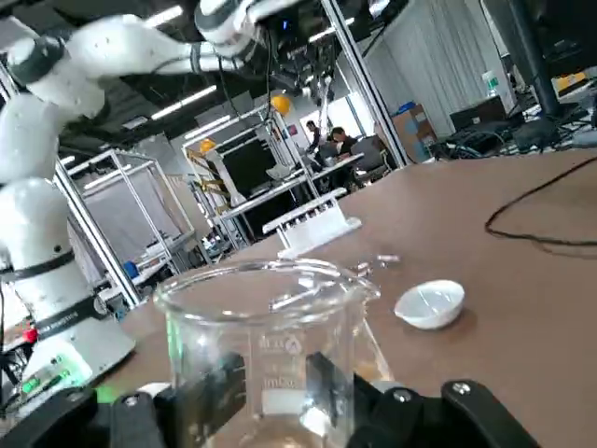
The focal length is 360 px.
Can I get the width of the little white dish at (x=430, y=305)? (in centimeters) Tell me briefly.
The breadth of the little white dish at (x=430, y=305) is about 6.7 centimeters.
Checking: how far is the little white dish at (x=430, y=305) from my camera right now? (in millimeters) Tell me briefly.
The little white dish at (x=430, y=305) has a depth from the camera of 356 millimeters.
